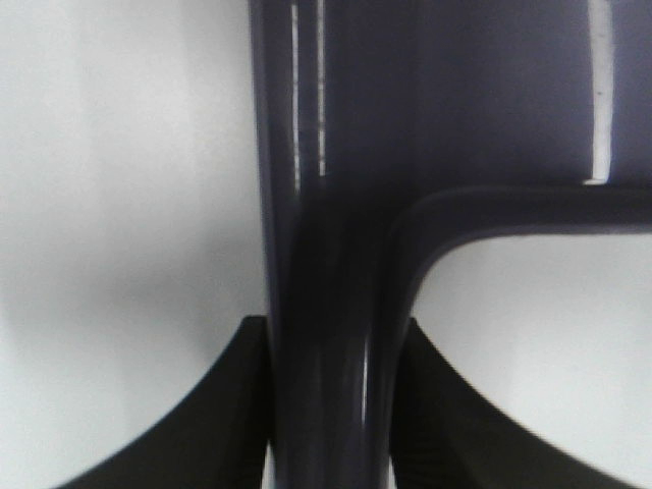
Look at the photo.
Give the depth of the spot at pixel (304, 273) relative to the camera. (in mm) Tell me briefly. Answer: Roughly 127 millimetres.
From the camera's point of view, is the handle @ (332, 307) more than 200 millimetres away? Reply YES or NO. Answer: NO
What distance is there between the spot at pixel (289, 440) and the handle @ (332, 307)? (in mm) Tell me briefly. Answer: Around 37 millimetres, point to point.
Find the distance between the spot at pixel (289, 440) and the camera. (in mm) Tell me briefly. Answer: 133 millimetres, roughly.
